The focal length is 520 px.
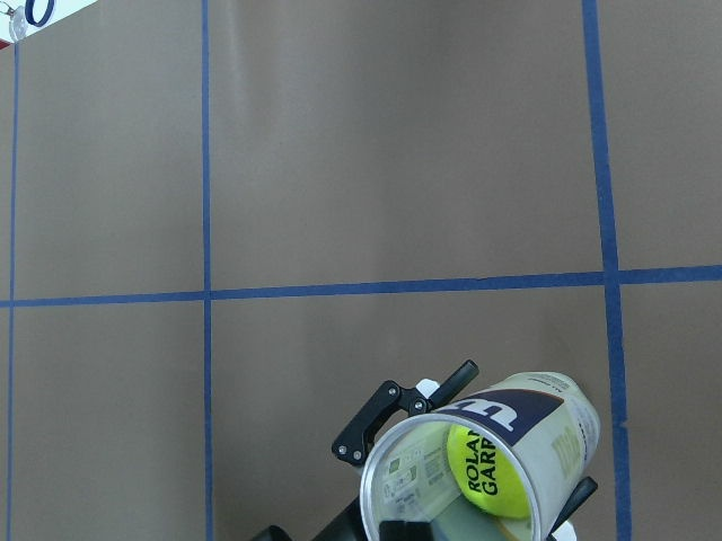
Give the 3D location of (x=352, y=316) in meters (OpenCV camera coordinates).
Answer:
(-0.008, 0.044, 0.478)

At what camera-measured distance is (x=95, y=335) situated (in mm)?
666

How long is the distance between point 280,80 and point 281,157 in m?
0.080

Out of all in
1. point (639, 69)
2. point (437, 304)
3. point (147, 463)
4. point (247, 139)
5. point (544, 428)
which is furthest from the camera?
point (147, 463)

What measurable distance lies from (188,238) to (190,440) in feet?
0.737

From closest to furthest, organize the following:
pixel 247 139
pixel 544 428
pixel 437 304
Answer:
pixel 544 428 → pixel 437 304 → pixel 247 139

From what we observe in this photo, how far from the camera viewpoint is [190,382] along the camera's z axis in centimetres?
57.9

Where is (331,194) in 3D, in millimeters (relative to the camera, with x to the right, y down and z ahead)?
(-29, -71, 496)

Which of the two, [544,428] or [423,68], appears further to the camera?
[423,68]

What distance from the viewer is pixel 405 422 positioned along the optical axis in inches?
9.69

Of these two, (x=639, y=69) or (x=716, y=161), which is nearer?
(x=716, y=161)

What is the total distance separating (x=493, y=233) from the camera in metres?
0.416

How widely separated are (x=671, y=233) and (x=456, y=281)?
157 mm

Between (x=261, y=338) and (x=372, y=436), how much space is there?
0.236m

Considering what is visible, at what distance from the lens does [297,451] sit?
0.502m

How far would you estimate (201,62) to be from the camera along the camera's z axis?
59.0 centimetres

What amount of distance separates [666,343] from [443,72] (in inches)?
10.74

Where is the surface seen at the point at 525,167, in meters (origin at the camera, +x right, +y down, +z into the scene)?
(0.128, -0.079, 0.407)

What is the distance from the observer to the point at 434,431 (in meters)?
0.283

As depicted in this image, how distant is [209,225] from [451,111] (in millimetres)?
292

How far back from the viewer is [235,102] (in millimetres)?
562

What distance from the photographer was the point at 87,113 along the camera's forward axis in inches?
27.39

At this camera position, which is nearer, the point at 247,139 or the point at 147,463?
the point at 247,139
